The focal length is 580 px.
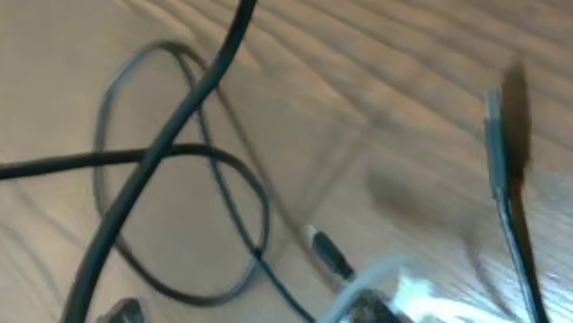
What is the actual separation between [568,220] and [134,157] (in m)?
0.279

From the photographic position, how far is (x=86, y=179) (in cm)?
44.5

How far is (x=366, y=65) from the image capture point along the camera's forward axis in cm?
29.1

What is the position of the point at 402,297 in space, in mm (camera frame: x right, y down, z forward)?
(54, 64, 279)

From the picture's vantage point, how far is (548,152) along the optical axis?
9.45 inches

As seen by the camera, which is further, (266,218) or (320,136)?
(266,218)

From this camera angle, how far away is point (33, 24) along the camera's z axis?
1.641 feet

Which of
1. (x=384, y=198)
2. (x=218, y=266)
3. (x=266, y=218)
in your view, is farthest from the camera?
(x=218, y=266)

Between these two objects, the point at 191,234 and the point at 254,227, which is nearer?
the point at 254,227

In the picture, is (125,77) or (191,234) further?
(125,77)

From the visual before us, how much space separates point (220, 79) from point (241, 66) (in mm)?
19

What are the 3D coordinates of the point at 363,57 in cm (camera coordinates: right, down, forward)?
(3.8, -5.2, 29.3)

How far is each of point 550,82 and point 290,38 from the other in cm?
13.7

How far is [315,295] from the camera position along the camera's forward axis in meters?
0.311

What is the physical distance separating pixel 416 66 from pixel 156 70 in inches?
7.53

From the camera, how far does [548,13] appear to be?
0.786ft

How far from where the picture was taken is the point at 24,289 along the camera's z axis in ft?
1.662

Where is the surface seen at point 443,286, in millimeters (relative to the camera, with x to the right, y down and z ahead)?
(70, 56, 267)

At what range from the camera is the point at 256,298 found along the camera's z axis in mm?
336

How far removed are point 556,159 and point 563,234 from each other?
30 mm

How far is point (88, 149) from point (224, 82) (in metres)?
0.153

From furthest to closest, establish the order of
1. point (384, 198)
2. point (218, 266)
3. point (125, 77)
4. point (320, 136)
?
point (125, 77) → point (218, 266) → point (320, 136) → point (384, 198)

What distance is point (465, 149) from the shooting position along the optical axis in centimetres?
26.1
